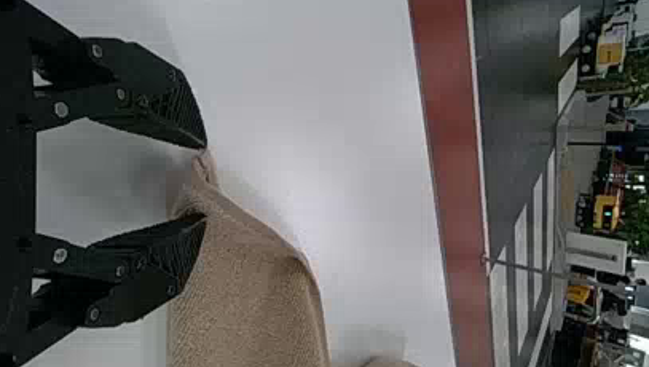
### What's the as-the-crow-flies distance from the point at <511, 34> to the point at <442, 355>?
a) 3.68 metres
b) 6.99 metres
a

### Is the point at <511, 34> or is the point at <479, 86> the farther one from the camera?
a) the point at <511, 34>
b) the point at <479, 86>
a

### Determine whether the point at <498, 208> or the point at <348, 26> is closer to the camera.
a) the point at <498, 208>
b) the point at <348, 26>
b

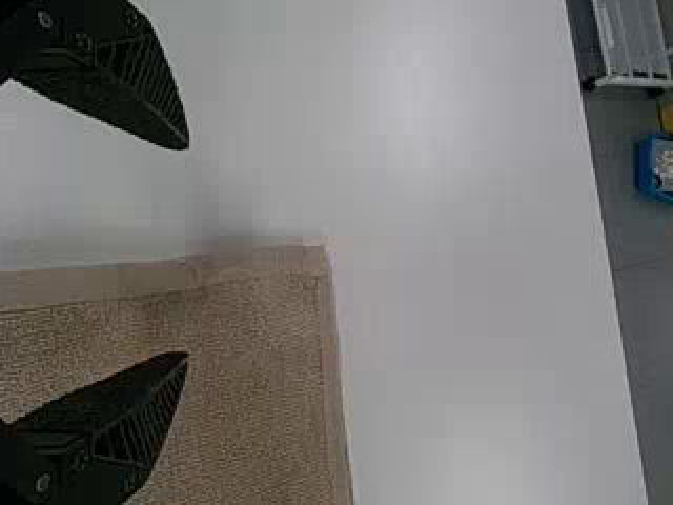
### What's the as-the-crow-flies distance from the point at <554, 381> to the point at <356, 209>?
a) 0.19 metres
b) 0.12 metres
a

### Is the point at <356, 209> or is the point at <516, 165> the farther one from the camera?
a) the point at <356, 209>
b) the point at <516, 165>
b

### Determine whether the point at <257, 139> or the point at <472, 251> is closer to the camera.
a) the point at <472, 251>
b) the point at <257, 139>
b

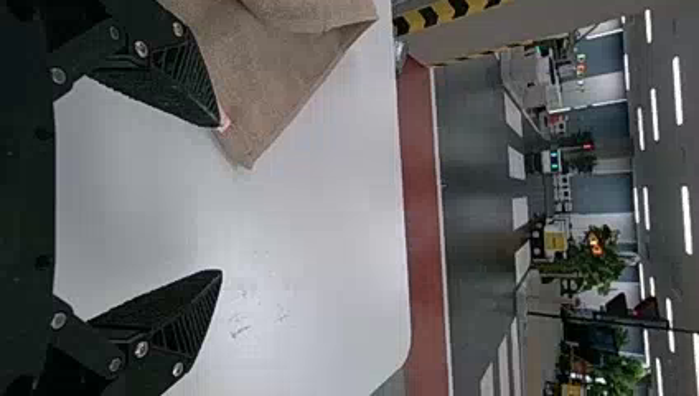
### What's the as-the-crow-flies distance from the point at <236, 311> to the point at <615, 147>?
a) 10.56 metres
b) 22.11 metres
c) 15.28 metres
c

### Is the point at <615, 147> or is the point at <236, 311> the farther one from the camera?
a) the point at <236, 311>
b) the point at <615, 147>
b

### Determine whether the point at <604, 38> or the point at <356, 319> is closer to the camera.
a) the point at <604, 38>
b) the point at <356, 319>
b

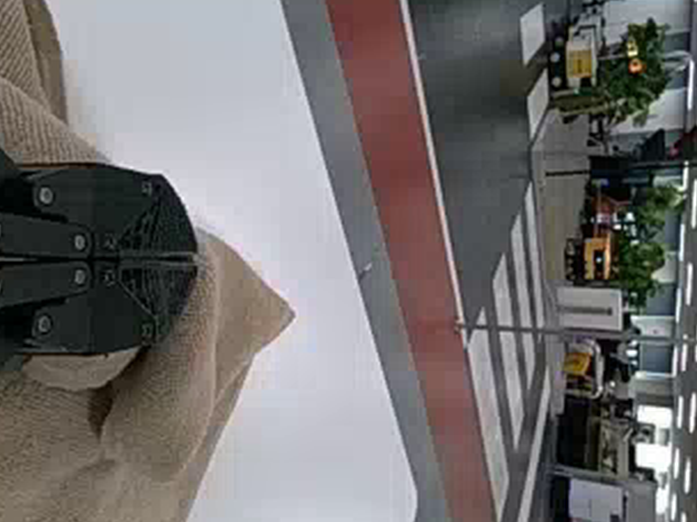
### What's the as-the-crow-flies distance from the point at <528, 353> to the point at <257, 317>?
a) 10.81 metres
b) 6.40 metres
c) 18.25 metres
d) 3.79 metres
b

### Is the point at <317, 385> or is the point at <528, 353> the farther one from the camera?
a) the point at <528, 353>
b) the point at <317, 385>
a

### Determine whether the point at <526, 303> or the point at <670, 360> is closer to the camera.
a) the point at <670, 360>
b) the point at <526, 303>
b

